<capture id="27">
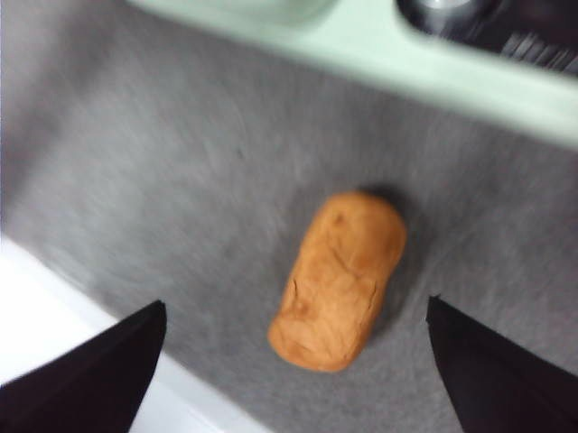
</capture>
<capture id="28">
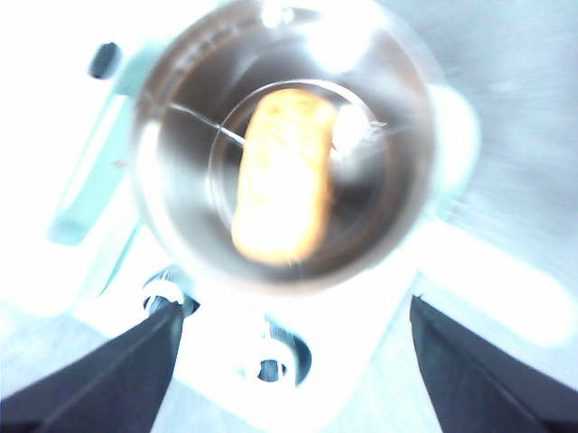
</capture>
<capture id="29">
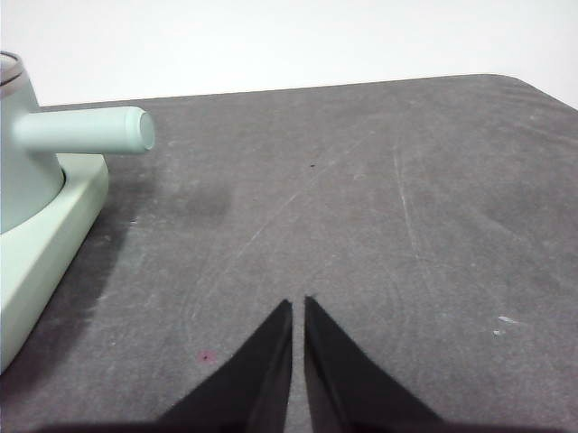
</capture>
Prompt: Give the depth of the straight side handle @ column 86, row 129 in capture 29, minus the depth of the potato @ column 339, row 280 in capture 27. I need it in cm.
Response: 8

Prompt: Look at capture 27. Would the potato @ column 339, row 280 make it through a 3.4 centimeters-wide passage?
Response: No.

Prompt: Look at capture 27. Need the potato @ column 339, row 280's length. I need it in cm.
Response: 9

